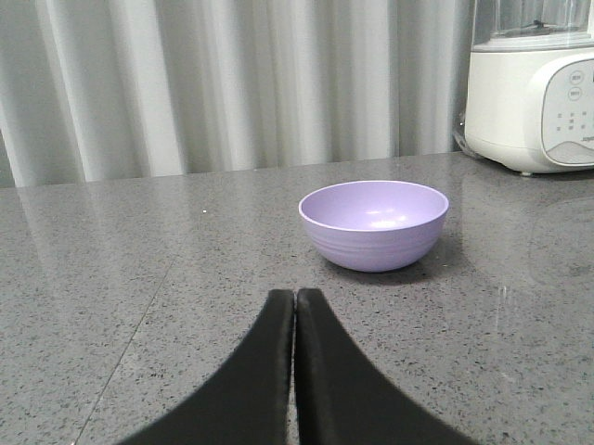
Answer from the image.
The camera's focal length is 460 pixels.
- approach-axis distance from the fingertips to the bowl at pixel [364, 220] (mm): 341
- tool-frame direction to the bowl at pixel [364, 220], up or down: down
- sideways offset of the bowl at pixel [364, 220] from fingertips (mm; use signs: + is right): 73
